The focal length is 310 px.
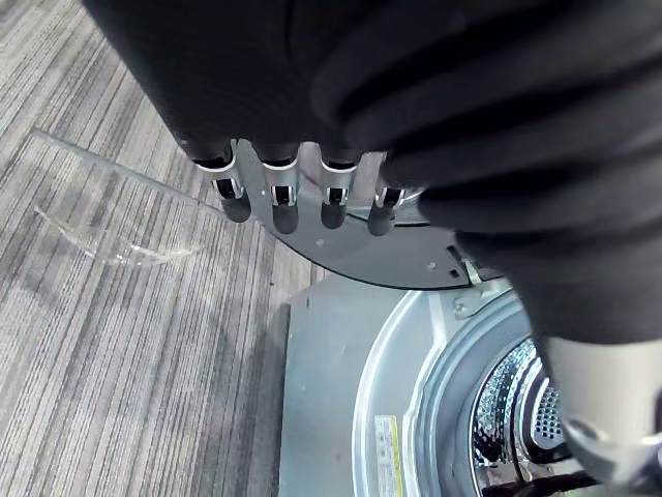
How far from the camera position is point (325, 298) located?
21.18 inches

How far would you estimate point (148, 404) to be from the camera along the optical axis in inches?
16.21

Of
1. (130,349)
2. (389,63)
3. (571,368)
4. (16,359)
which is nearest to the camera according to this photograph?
(389,63)

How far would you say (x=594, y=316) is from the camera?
9.9 centimetres

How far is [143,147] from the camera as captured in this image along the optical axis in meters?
0.524

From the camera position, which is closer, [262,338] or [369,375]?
[369,375]

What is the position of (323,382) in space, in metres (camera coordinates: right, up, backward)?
(-0.021, -0.187, -0.472)

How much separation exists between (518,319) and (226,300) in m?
0.431

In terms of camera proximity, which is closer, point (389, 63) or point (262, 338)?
point (389, 63)

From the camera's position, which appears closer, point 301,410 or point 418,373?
point 418,373

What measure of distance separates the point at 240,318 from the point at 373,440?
0.951ft

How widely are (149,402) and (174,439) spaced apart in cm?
6.0

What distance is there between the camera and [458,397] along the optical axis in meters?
0.345

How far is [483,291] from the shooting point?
0.334 metres

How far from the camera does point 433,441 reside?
0.338m

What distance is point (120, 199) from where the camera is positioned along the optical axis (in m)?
0.473

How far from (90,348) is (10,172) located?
250 millimetres

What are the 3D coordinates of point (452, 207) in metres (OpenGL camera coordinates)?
(0.027, 0.012, -0.072)

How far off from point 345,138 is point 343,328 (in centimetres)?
42.3

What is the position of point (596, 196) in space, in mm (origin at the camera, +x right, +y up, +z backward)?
(67, 16, -80)

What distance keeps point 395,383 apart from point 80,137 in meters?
0.572

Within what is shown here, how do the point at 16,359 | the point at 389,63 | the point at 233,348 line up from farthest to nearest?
the point at 233,348 > the point at 16,359 > the point at 389,63

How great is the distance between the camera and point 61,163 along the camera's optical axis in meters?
0.438
